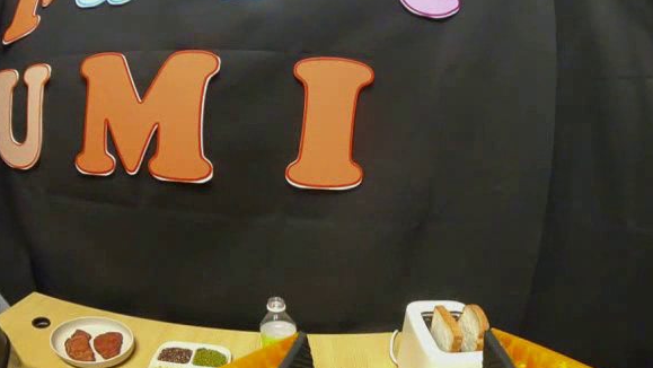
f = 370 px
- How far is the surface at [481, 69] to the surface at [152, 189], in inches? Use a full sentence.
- The segment joining the surface at [481, 69] and the surface at [152, 189] has a length of 32.1 in.
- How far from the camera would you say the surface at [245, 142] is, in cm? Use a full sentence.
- The surface at [245, 142] lies at roughly 74.3 cm from the camera.
